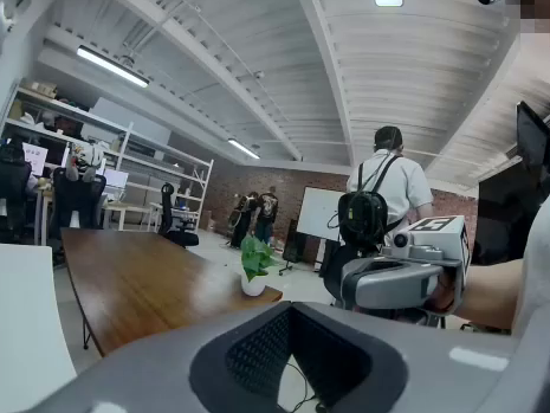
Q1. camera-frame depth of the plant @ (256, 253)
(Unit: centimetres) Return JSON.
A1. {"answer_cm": 56.7}

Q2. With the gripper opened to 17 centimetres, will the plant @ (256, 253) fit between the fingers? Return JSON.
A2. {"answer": true}

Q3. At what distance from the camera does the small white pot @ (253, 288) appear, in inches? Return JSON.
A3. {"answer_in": 24.0}

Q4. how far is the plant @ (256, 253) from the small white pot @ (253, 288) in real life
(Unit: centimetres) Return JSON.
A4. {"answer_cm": 14.4}

